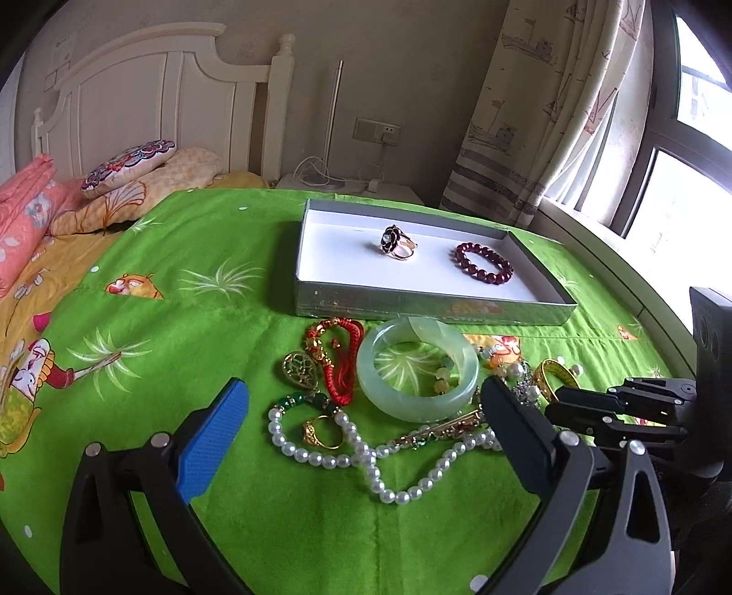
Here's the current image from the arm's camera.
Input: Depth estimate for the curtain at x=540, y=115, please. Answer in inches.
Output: 21.9 in
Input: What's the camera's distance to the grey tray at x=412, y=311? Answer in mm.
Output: 213 mm
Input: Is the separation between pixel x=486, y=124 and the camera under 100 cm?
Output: yep
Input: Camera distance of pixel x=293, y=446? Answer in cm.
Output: 12.6 cm
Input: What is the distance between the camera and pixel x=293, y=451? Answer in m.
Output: 0.125 m
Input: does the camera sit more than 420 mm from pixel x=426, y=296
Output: nope
